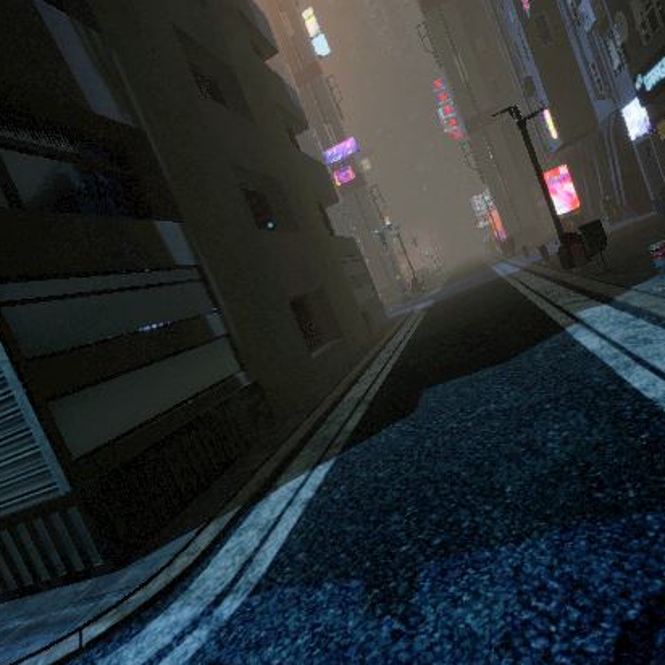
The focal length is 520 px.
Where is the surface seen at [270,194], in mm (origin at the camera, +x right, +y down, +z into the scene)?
(-1670, -3638, 13985)

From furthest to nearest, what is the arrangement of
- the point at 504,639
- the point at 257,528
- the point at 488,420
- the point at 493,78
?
the point at 493,78
the point at 488,420
the point at 257,528
the point at 504,639

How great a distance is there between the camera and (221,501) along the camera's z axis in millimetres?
5312

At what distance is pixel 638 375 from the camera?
14.0 ft

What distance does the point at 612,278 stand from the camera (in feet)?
29.5

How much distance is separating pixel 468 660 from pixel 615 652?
1.75 feet

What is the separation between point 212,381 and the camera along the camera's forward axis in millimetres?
7287

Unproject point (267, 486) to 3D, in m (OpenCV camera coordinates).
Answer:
(-0.70, 1.66, 5.44)

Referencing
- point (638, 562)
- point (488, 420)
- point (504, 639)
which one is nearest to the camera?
point (504, 639)

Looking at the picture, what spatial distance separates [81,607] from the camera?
3982 millimetres

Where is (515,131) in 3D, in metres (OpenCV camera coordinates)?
(13.69, -14.91, 39.67)

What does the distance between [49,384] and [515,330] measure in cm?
657

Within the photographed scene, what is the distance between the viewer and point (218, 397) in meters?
7.17

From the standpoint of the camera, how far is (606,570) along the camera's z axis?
7.16ft

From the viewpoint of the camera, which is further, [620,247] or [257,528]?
[620,247]

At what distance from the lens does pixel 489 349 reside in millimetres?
7594

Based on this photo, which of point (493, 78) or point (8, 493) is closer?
point (8, 493)

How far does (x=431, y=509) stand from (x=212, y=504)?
9.25ft

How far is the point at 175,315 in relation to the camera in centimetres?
706

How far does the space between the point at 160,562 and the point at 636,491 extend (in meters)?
3.62

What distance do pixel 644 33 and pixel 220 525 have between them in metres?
18.5

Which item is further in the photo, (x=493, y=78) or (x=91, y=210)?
(x=493, y=78)

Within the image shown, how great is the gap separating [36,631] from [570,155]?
3072cm
